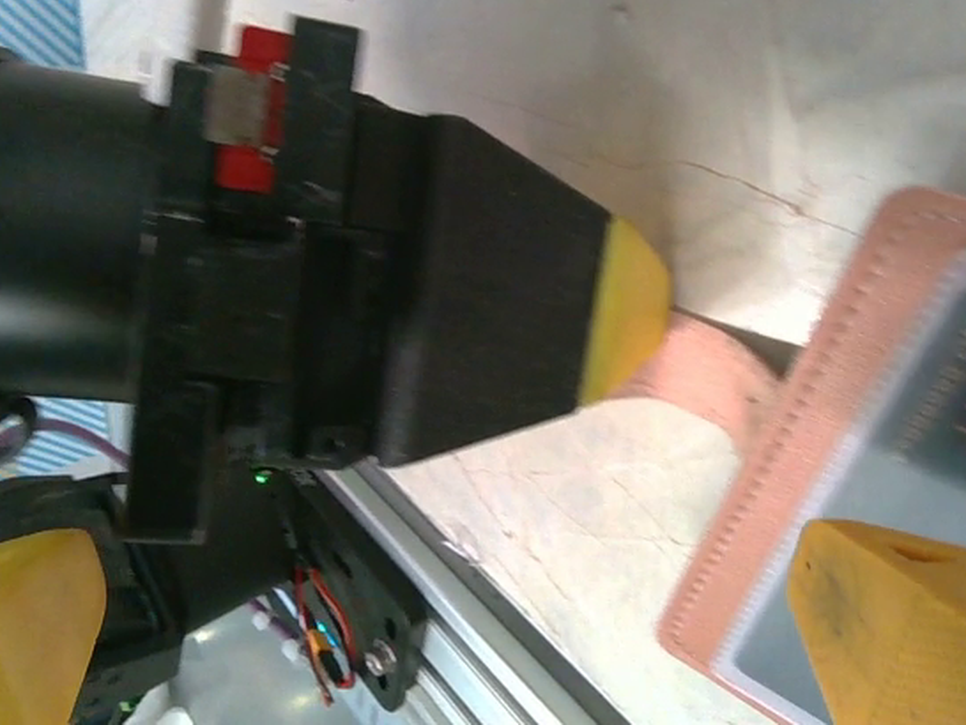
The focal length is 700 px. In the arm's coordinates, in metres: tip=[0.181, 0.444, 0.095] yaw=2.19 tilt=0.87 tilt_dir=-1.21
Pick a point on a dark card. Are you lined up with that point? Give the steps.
Dark card: pixel (945, 389)
Spot straight below the gripper: (738, 400)
Gap right in the image ≈ 0.037 m
Gap up in the image ≈ 0.017 m
Image right, in the arm's axes = (cos(yaw), sin(yaw)) = (cos(2.19), sin(2.19)) = (-0.580, 0.814)
Image up, in the arm's axes = (-sin(yaw), cos(yaw)) = (-0.814, -0.580)
Move = gap right × image right + gap up × image up = 0.037 × (-0.580, 0.814) + 0.017 × (-0.814, -0.580) = (-0.035, 0.020) m
Target = tip + move = (0.181, 0.444) + (-0.035, 0.020) = (0.146, 0.464) m
Length of the move = √((-0.035)² + 0.020²) = 0.040 m
Lined up (within 0.02 m)? 0.040 ≥ 0.02, so no
